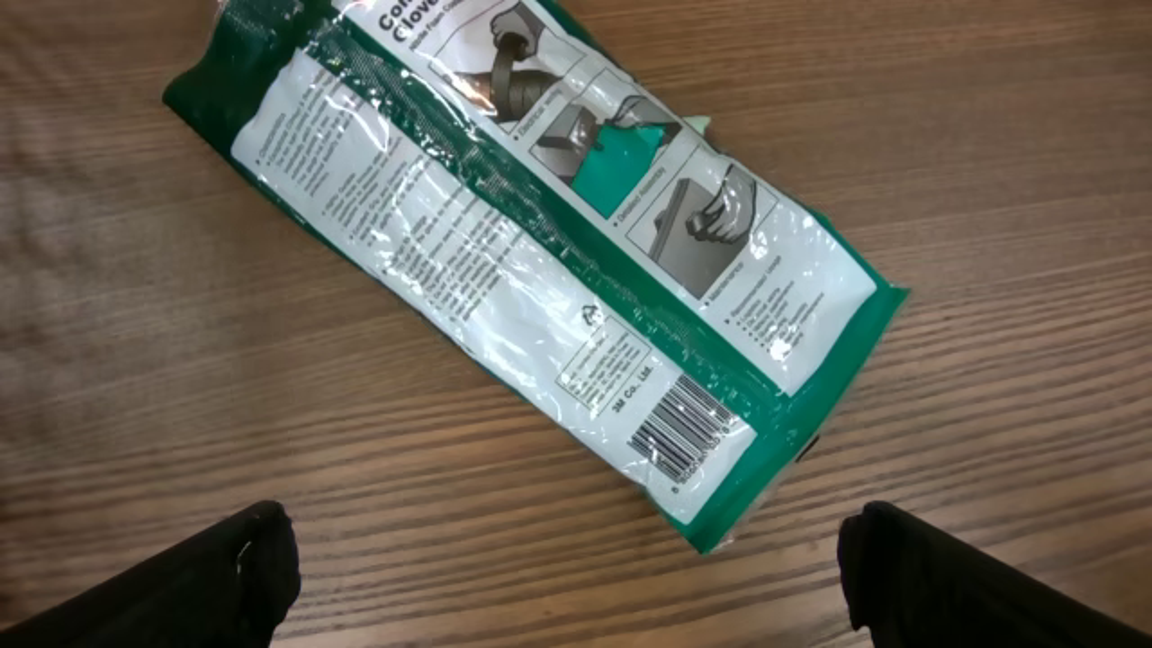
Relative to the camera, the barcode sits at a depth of 23 centimeters.
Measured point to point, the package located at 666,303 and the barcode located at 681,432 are 5 centimeters apart.
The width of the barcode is 4 centimeters.
